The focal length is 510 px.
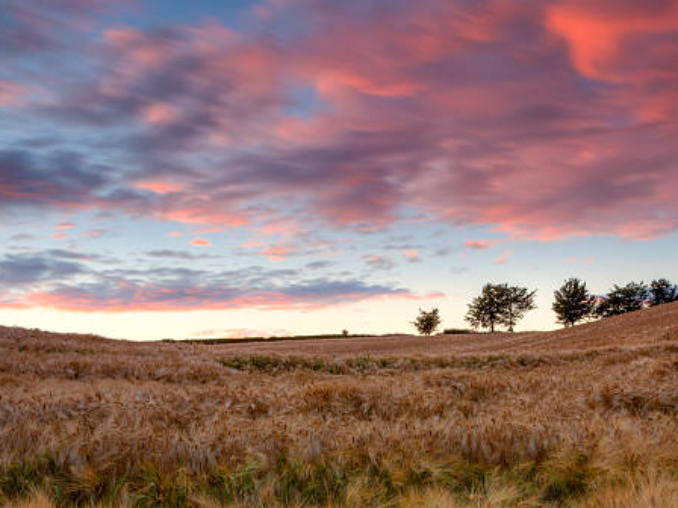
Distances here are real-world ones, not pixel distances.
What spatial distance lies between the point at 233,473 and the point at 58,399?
4.79m

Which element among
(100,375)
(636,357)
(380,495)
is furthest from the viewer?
(636,357)

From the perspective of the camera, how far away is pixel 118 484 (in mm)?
4070

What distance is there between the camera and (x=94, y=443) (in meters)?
4.66

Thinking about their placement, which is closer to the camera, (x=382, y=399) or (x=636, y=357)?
(x=382, y=399)

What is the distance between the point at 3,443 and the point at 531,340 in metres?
51.5

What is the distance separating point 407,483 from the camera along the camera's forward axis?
394cm

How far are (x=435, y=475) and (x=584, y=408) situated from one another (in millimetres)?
4773

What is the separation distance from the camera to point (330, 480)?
13.1ft

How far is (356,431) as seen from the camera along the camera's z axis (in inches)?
204

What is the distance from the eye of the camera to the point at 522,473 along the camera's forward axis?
165 inches

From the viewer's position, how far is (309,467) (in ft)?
13.5

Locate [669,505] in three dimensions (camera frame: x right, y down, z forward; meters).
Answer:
(2.02, 1.54, 3.08)

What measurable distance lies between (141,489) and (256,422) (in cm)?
202

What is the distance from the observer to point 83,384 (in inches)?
486

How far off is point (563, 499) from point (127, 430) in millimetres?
4002

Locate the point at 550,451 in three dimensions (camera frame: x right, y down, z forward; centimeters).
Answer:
(190, 178, 456)

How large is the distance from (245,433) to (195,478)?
105 cm

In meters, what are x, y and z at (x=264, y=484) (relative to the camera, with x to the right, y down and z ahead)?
(-0.57, 1.76, 3.90)

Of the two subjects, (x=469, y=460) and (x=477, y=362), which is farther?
(x=477, y=362)

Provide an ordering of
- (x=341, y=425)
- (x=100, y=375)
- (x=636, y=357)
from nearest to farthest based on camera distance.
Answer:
(x=341, y=425), (x=100, y=375), (x=636, y=357)

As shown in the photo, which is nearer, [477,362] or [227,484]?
[227,484]

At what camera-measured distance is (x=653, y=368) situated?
12723 mm
